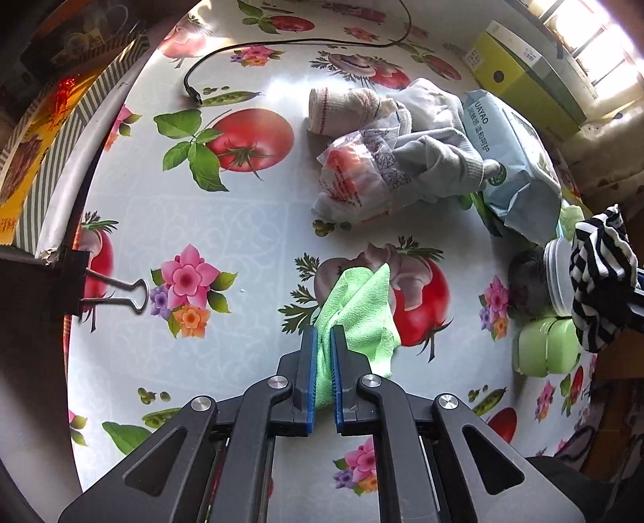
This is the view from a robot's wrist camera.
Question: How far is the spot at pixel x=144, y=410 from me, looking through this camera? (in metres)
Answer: 0.115m

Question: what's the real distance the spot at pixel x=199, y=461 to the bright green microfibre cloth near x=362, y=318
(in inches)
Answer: 4.0in

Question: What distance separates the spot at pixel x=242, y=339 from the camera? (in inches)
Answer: 5.5in

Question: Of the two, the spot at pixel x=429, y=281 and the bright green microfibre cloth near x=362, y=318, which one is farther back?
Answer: the spot at pixel x=429, y=281

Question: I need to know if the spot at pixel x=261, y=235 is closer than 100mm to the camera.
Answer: no

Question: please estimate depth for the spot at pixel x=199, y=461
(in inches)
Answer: 1.7in

